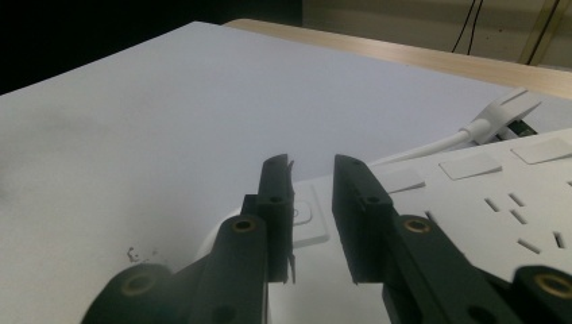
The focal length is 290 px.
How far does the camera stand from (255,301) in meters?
0.05

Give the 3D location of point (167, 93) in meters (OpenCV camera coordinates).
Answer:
(-0.130, -0.077, 0.325)

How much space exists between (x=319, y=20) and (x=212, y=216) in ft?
5.34

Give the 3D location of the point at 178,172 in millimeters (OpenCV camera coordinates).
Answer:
(-81, 7, 223)

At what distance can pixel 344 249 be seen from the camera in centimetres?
9.3

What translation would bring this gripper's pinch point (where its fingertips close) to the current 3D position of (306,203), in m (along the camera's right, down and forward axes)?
(0.002, 0.013, 0.040)

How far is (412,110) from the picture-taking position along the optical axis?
0.813 feet

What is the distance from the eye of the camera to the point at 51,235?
7.50 inches

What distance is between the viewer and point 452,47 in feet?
4.02

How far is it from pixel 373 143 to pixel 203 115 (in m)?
0.16

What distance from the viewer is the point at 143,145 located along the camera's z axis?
25.6cm

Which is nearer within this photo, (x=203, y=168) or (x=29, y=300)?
(x=29, y=300)

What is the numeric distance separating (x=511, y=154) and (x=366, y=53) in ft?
0.87

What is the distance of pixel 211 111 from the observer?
0.28 meters

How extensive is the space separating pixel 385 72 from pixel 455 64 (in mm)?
106

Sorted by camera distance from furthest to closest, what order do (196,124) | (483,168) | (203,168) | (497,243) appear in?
(196,124) > (203,168) > (483,168) > (497,243)

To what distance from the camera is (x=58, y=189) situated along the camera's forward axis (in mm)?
224

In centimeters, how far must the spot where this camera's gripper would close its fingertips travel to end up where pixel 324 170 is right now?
9.6

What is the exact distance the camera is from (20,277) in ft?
0.56

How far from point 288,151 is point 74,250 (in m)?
0.15

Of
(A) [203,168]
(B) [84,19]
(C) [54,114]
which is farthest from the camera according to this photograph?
(B) [84,19]

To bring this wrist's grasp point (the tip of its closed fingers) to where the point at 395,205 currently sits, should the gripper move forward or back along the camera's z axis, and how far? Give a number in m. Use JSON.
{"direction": "forward", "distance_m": 0.034}

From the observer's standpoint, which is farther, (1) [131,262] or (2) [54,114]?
(2) [54,114]

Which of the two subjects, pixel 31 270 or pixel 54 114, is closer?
pixel 31 270

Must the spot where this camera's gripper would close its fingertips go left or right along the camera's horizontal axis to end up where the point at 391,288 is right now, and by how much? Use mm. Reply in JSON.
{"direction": "right", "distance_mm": 17}

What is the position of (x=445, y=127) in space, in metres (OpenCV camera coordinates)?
(0.125, -0.027, 0.225)

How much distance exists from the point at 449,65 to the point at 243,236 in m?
0.36
